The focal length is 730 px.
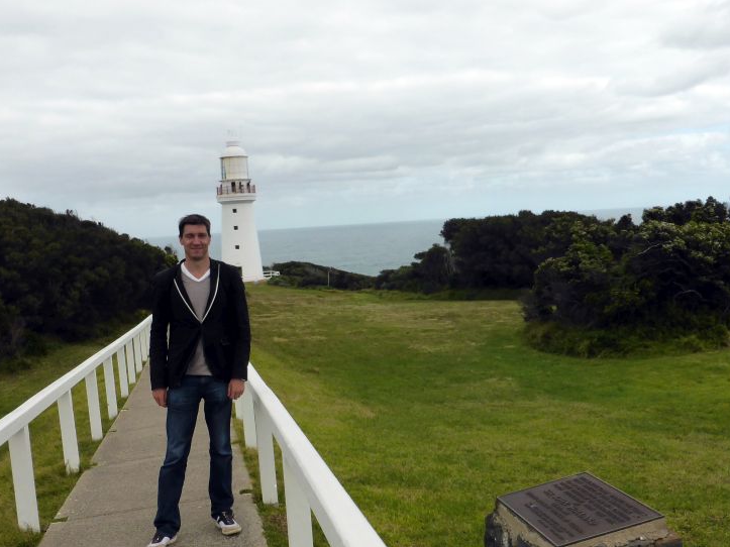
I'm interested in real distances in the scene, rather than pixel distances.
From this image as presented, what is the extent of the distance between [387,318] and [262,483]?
21096 mm

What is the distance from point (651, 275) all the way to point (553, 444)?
11509 millimetres

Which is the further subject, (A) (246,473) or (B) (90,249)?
(B) (90,249)

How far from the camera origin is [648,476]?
25.8 ft

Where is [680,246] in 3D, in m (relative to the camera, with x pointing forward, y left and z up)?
(19.20, -8.47, 0.72)

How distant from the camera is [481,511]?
21.3ft

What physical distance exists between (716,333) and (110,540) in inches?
662

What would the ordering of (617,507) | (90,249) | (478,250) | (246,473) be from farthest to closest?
(478,250) > (90,249) > (246,473) > (617,507)

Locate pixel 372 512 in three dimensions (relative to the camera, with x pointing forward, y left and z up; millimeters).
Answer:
(6299, -64, -2083)

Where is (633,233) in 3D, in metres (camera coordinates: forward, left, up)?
(20.71, -7.77, 1.15)

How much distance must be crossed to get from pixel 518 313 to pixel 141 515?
74.7 ft

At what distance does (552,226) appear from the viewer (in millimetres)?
26028

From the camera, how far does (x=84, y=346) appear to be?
779 inches

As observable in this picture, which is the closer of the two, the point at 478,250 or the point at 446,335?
the point at 446,335

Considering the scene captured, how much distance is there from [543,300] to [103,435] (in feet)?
52.2

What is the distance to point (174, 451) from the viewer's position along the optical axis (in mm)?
4834

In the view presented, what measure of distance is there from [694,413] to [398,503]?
23.3ft

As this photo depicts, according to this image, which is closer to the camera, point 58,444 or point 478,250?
point 58,444

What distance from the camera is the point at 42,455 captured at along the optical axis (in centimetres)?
805

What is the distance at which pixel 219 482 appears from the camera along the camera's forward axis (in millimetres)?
5027

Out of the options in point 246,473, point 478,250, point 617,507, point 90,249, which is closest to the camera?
point 617,507

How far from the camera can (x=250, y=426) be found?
24.3 ft

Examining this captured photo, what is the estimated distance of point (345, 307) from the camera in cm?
3064
